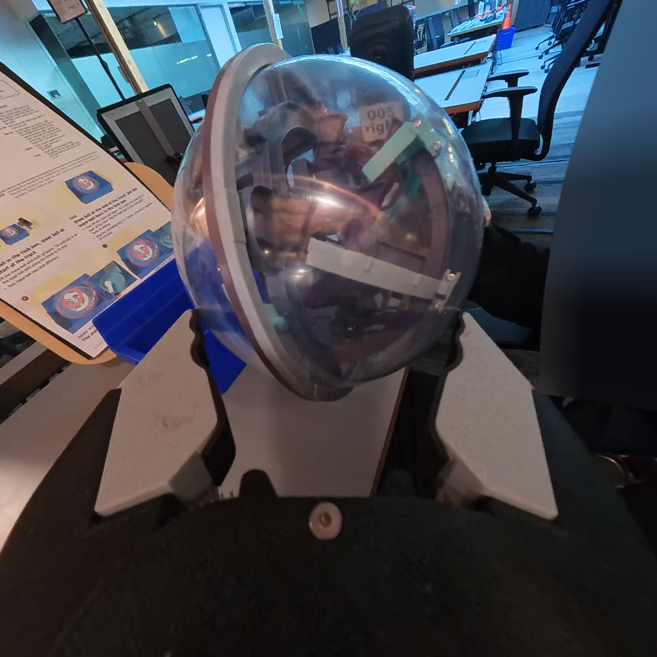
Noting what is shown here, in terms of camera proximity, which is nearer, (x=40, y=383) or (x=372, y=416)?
(x=372, y=416)

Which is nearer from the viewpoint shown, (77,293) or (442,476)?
(442,476)

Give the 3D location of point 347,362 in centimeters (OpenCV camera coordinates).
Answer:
(0.7, 1.4, 10.9)

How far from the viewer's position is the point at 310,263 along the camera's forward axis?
0.093 m

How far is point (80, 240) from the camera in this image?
0.437 metres

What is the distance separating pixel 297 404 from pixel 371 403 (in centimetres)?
9.3

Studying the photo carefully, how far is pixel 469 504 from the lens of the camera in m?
0.061

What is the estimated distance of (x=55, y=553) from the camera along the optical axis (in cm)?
4.9

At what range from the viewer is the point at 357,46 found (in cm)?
20.6

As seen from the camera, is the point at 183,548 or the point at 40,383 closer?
the point at 183,548

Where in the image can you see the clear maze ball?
(330, 220)

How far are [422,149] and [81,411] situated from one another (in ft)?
1.822

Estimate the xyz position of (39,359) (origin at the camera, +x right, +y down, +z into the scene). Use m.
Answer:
(-0.573, 0.062, 0.546)

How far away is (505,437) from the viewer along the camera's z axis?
69 mm

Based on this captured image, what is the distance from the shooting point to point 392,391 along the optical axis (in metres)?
0.333

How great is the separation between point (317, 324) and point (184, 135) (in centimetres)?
110.8

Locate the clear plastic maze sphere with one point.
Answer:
(295, 273)

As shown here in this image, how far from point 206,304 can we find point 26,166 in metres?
0.569

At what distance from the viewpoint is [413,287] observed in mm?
103
